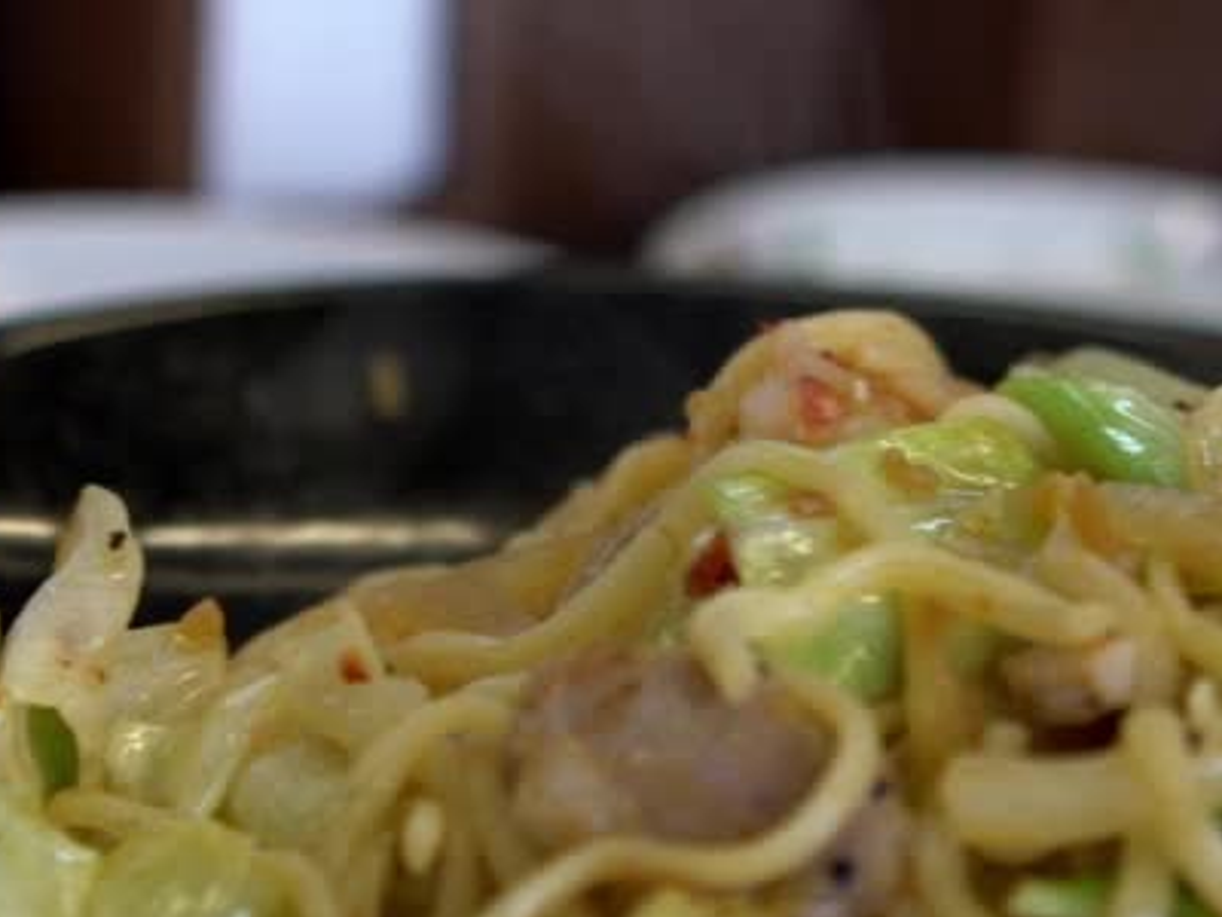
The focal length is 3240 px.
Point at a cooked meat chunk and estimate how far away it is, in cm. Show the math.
Location: (655, 753)
Edge pixels: (508, 747), (823, 759)
Apparent size = sqrt((823 - 508)^2 + (759 - 747)^2) = 315 px
Real size ≈ 2.3 cm
Depth = focal length * real size / apparent size = 3240 * 2.3 / 315 = 23.7 cm
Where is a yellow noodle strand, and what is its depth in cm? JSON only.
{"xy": [1196, 823], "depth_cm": 23.4}
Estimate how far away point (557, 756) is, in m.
0.24
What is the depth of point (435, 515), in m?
0.35
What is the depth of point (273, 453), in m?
0.35
